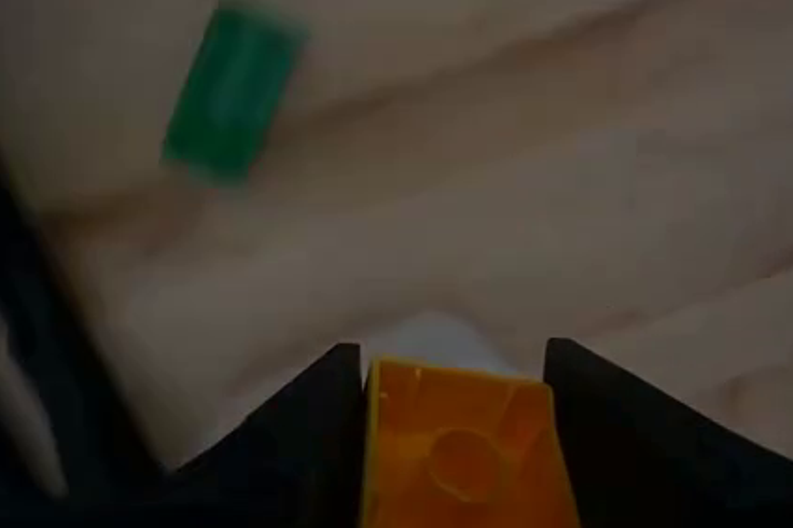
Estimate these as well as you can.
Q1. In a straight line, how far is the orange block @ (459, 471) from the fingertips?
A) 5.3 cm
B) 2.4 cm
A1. B

